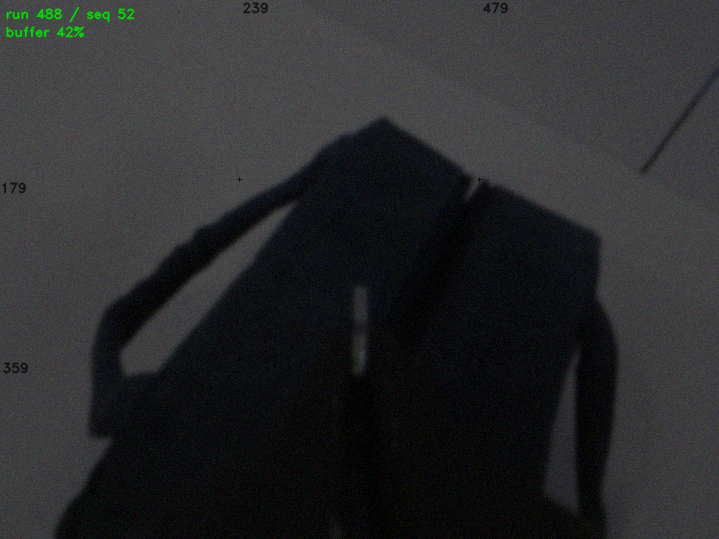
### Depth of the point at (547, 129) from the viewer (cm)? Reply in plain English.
The depth is 51.5 centimeters.

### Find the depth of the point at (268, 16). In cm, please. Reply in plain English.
Estimated at 57.8 centimeters.

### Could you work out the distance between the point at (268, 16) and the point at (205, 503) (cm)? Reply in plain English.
Just about 58.8 centimeters.

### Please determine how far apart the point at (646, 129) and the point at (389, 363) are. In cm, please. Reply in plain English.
approx 44.9 centimeters

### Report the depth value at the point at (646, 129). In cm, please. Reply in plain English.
46.4 centimeters or so.

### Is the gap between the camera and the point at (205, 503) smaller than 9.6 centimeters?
yes

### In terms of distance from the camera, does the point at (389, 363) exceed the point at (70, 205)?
no

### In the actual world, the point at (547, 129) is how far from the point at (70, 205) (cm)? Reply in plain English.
Best guess: 41.1 centimeters.

